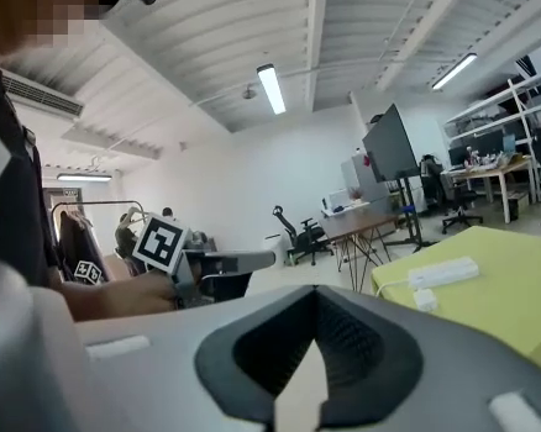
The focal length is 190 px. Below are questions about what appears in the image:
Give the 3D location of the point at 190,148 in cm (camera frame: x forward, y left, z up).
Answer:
(376.7, 171.6, 135.6)

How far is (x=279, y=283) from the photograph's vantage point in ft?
8.579

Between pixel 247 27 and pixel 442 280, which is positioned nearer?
pixel 442 280

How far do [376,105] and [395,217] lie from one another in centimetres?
284.9

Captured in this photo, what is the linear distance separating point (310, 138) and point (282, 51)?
176.0 centimetres

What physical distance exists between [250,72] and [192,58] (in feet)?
2.519

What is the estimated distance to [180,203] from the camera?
3923mm

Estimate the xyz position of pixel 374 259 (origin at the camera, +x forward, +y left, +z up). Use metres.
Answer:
(2.145, -1.319, -0.607)

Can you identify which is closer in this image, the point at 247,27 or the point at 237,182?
the point at 247,27

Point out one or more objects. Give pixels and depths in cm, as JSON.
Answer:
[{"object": "strip", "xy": [444, 274], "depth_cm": 38.6}]

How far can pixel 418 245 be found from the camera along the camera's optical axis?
72.68 inches

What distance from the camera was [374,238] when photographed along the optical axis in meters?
2.788

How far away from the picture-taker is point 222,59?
174.1 cm

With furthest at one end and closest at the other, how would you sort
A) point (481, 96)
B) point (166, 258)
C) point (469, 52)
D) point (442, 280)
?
point (481, 96)
point (469, 52)
point (442, 280)
point (166, 258)

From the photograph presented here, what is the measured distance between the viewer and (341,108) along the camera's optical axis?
3.098 meters

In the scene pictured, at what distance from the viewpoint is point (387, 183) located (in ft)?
9.166

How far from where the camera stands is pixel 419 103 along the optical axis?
8.778 feet

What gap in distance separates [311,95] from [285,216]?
2.208 meters
